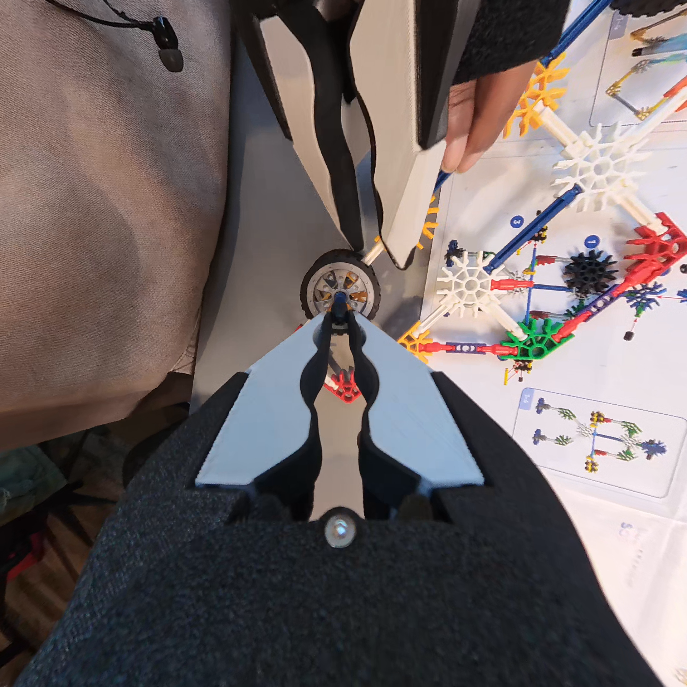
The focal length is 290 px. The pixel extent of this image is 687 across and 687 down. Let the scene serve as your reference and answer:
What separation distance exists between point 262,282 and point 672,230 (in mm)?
242

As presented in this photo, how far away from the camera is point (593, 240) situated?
0.15 m

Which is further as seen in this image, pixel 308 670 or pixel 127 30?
pixel 127 30

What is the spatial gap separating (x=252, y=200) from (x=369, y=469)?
224 millimetres

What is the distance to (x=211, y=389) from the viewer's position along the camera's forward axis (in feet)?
0.85

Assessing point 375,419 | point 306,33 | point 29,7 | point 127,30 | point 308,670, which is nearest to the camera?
point 308,670

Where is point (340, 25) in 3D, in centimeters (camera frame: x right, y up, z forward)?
(-0.1, 12.2, 11.1)

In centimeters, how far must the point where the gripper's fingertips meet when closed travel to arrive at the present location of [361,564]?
11.7

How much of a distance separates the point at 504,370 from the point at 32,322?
0.912 ft

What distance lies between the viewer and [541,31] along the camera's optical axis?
8.6cm

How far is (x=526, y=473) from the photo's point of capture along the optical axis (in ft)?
0.21

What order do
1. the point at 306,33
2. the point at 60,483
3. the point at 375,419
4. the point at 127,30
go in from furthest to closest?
the point at 60,483, the point at 127,30, the point at 306,33, the point at 375,419

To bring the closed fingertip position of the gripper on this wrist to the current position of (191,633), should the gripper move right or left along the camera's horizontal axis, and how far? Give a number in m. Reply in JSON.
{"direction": "left", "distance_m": 0.021}

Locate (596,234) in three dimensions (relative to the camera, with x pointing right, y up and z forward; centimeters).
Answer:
(13.5, 5.8, 15.3)

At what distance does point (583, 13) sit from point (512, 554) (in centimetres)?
21.9

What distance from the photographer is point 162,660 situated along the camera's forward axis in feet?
0.12

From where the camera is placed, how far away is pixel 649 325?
0.15 metres

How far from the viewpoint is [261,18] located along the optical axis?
108 mm

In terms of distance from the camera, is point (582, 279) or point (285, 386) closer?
point (285, 386)

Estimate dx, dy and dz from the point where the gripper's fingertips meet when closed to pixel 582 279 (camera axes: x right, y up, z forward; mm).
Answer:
(130, 21, 4)

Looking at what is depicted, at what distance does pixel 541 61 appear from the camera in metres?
0.15

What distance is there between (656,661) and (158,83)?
1.442ft

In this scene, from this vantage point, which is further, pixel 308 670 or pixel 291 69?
pixel 291 69

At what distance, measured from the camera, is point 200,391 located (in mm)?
265

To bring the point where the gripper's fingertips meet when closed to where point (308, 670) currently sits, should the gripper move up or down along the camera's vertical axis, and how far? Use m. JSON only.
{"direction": "down", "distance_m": 0.057}

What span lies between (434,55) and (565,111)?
0.13 metres

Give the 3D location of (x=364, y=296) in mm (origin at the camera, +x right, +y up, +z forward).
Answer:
(12, 26, 162)
